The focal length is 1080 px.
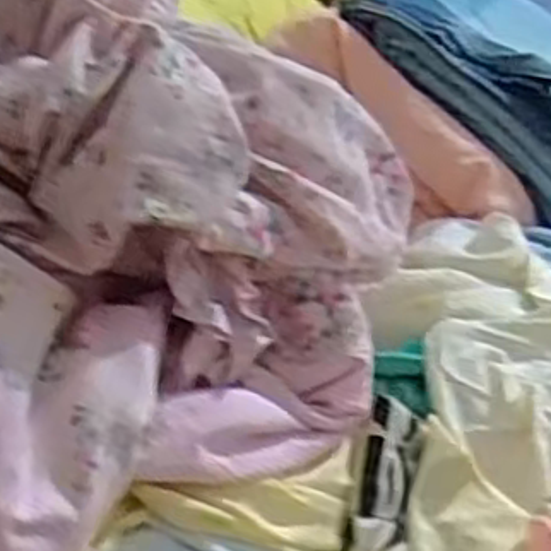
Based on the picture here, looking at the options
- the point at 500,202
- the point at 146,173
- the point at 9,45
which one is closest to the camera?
the point at 146,173

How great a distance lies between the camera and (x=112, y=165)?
20.50 inches

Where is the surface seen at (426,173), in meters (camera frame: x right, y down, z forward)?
(0.127, -0.086, 0.902)

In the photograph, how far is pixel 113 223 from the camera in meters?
0.517

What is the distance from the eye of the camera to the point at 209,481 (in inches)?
21.98

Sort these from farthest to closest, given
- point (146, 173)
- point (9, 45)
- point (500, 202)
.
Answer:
point (500, 202), point (9, 45), point (146, 173)

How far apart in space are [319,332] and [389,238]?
0.086 m

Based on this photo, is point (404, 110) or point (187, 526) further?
point (404, 110)

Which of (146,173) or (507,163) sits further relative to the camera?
(507,163)

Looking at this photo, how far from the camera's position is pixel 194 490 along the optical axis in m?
0.556

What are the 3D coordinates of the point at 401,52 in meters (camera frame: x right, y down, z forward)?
(0.108, -0.191, 0.914)

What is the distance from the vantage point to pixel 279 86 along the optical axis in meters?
0.595

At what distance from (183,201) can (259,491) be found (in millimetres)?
161

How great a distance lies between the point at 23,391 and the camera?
488 millimetres

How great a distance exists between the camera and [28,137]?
1.763 ft

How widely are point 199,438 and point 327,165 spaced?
0.173m

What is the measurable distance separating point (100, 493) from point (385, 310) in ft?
1.092

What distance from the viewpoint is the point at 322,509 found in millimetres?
597

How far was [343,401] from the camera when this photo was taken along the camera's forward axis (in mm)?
616

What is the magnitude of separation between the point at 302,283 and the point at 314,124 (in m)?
0.091

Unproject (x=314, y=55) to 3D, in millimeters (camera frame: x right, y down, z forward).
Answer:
(33, -189, 921)

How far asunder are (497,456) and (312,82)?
258 millimetres
